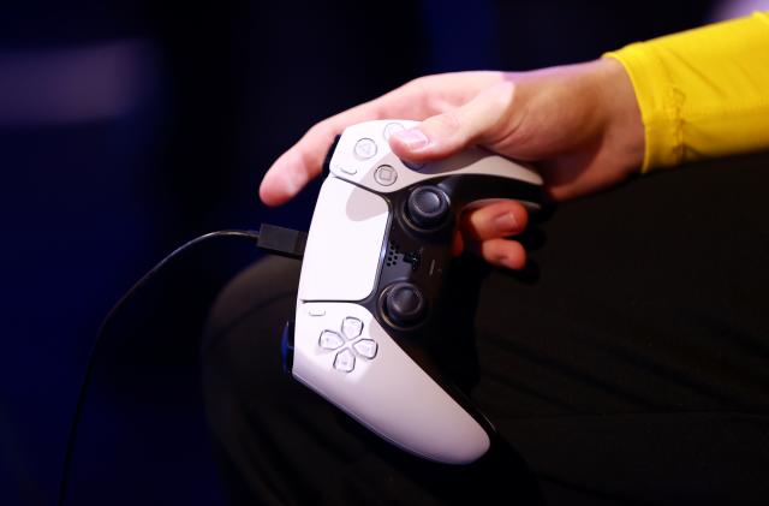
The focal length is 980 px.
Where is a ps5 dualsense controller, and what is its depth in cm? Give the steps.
Pixel: (392, 289)
Opposite edges: (385, 438), (399, 120)
Apparent size = √((399 − 385)² + (438 − 120)²) = 318 px
Physical size ≈ 15.7 cm
Distance = focal length × physical size / apparent size = 980 × 15.7 / 318 = 48.4 cm
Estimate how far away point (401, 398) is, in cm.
46.7
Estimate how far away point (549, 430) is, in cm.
49.1
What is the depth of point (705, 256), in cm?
50.8
